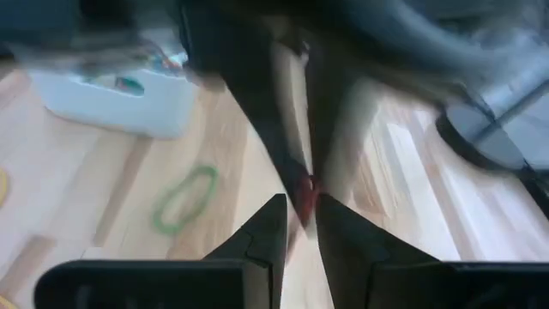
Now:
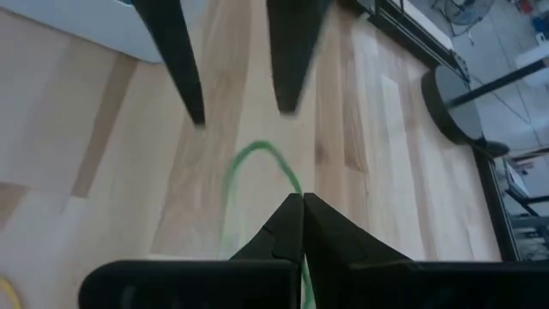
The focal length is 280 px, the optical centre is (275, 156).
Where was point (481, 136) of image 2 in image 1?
[525, 165]
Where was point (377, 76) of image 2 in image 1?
[384, 126]
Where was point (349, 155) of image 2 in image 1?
[360, 199]
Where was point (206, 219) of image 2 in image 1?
hidden
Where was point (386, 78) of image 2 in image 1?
[394, 126]
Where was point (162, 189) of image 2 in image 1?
[166, 238]
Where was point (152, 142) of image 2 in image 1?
[159, 199]
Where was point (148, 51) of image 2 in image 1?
[158, 130]
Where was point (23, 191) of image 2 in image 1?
[51, 244]
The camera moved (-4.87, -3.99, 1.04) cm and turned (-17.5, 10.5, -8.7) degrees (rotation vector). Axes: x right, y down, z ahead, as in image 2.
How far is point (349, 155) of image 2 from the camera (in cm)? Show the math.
In image 1: (360, 199)
Lens distortion: small
With the camera's turn undone = (360, 199) rotated by (17.5, -10.5, 8.7) degrees = (305, 121)
Shift in x = 305 − 349 = -44 px
Pixels from centre = 305 − 275 = 30 px
Depth = (focal length × move right − pixels from centre × move ahead) ÷ shift = (280 × (-4.87) − 30 × 1.04) ÷ (-44) = (-1363.6 − 31.2) ÷ (-44) = -1394.8 ÷ (-44) = 31.7 cm
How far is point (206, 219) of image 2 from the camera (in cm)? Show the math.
In image 1: hidden, so can't triangulate
Depth ≈ 20.4 cm
